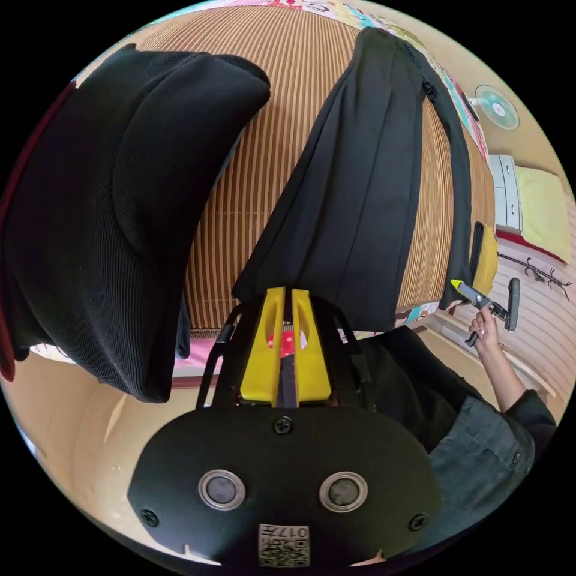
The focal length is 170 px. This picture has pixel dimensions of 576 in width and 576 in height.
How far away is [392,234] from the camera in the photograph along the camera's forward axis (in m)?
0.211

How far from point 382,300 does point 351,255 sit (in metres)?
0.096

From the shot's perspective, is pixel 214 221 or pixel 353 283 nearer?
pixel 214 221

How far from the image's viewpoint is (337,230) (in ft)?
0.585

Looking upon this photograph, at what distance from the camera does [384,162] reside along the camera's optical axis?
17.0 cm

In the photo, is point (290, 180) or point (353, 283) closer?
point (290, 180)

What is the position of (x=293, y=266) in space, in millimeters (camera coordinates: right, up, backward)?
(3, 28, -170)

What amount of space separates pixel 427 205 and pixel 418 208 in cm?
4.7

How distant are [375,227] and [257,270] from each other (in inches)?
6.37

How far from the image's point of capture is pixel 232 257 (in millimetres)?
154

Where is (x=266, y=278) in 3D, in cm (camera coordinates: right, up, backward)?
(-2.4, 1.5, -16.8)

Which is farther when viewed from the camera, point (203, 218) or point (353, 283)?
point (353, 283)

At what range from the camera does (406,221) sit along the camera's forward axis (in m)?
0.215

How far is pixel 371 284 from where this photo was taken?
0.721ft

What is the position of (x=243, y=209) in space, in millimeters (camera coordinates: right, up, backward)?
(-44, 78, -142)

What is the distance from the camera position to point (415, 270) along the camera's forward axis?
0.273m

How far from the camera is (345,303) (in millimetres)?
213

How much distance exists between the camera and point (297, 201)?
0.505 feet

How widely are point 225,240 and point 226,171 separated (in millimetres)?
66

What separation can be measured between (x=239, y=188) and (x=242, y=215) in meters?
0.026

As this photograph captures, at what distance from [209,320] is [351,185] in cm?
22.0
